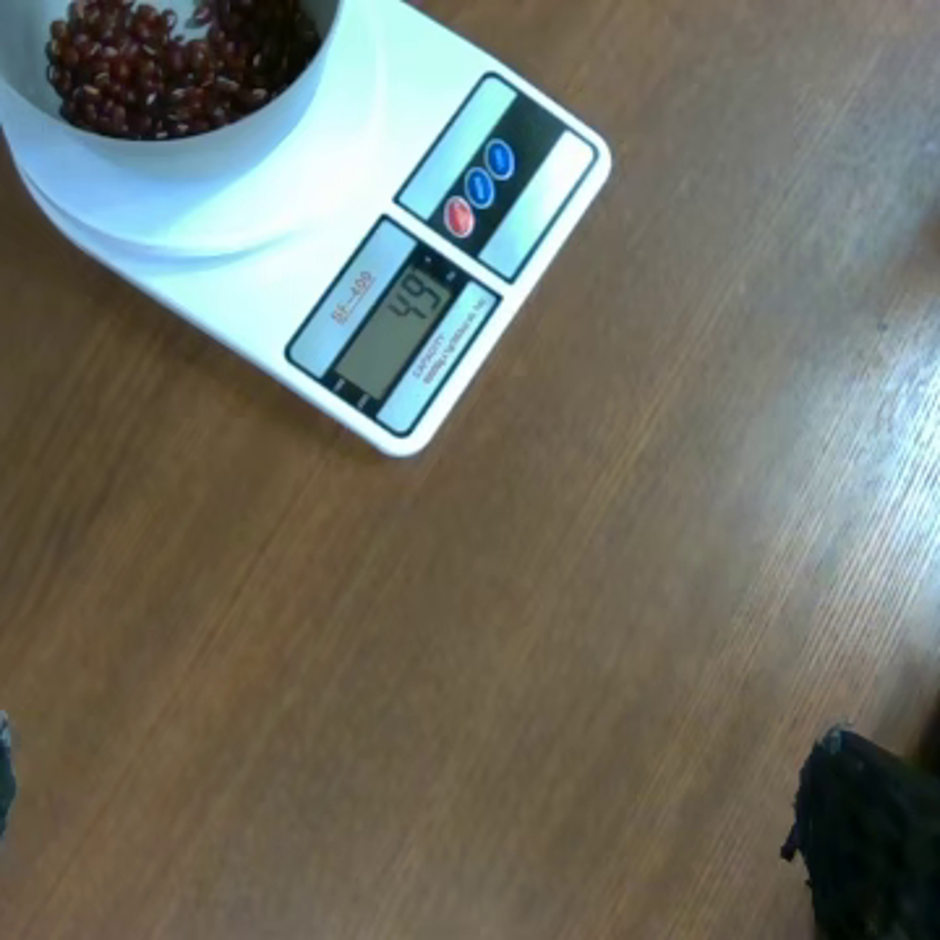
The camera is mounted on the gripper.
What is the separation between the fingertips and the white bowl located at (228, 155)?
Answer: around 23.6 centimetres
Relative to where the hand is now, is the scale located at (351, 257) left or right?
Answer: left
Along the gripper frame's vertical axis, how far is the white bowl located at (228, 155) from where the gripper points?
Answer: 4.3 centimetres up
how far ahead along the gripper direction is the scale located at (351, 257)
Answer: around 24.9 centimetres
